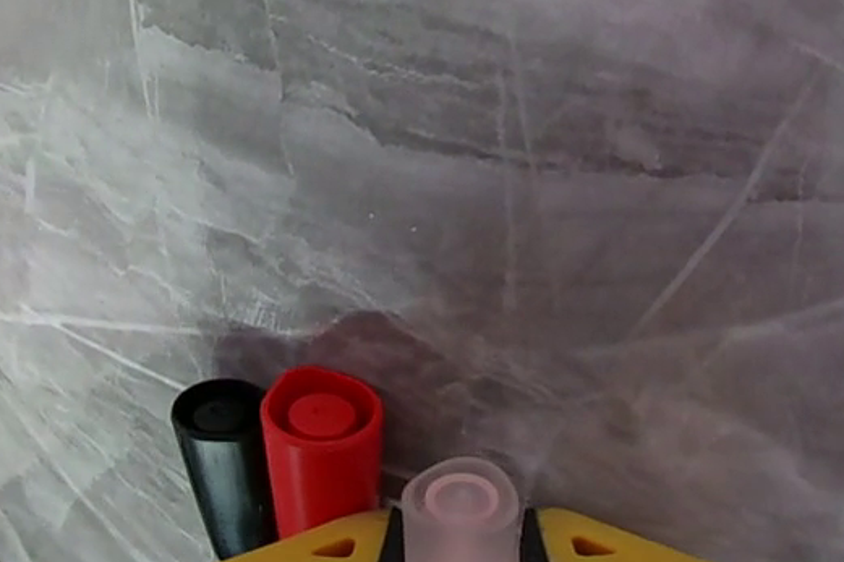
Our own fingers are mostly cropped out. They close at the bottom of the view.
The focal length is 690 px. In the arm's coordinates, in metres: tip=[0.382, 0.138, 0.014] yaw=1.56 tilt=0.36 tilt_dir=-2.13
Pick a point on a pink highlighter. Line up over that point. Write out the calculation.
Pink highlighter: at (460, 507)
Going straight down, the gripper lands at: (474, 535)
Error right in the image ≈ -0.001 m
Error up in the image ≈ 0.008 m
Image right, in the arm's axes = (cos(yaw), sin(yaw)) = (cos(1.56), sin(1.56)) = (0.011, 1.000)
Image up, in the arm's axes = (-sin(yaw), cos(yaw)) = (-1.000, 0.011)
Move = error right * image right + error up * image up = -0.001 * (0.011, 1.000) + 0.008 * (-1.000, 0.011) = (-0.008, -0.001) m
New position = tip + move = (0.382, 0.138) + (-0.008, -0.001) = (0.374, 0.137) m
Length of the move = sqrt((-0.008)^2 + (-0.001)^2) = 0.008 m
Already lined up (within 0.02 m)? 0.008 < 0.02, so yes
